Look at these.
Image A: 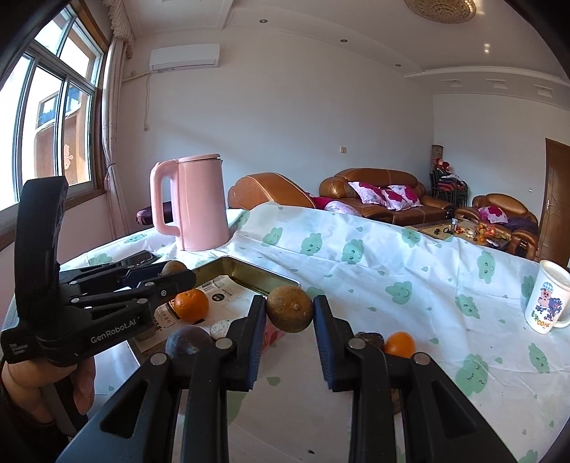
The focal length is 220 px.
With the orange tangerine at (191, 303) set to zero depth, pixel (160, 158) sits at 169 cm.
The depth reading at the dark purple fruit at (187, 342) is 16 cm.
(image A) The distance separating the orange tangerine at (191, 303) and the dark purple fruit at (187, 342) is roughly 8 cm.
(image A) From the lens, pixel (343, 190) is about 252 cm away.
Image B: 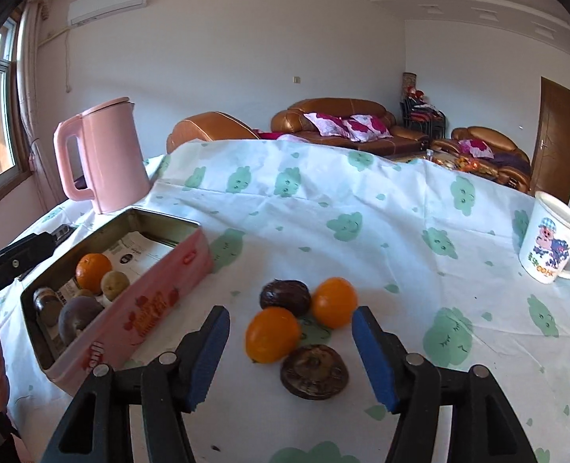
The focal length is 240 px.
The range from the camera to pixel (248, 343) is 14 cm.
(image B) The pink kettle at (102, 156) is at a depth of 34 cm.
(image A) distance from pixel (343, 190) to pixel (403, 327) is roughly 246 cm
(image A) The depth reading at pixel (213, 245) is 48 cm.
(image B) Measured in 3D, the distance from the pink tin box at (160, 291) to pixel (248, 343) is 9 cm.
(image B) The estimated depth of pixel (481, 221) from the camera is 28 cm.
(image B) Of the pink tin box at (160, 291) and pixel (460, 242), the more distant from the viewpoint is pixel (460, 242).
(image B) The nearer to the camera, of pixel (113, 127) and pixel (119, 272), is pixel (119, 272).
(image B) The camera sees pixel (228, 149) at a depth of 45 cm.
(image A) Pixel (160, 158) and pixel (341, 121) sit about 237 cm from each other.
